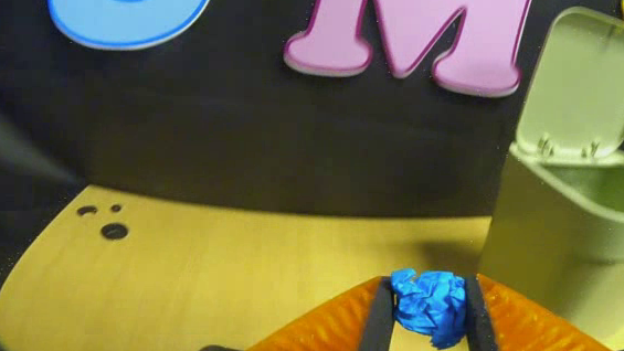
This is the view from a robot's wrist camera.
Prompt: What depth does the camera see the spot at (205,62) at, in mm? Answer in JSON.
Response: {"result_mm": 434}

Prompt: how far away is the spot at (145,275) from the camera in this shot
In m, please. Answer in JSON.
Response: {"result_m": 0.475}

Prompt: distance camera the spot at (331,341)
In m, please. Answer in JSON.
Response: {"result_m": 0.095}

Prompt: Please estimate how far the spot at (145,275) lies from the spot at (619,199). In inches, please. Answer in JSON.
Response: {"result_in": 27.5}

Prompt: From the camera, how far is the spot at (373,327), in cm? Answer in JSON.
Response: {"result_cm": 10.3}

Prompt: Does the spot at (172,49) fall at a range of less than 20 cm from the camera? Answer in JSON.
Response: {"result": false}

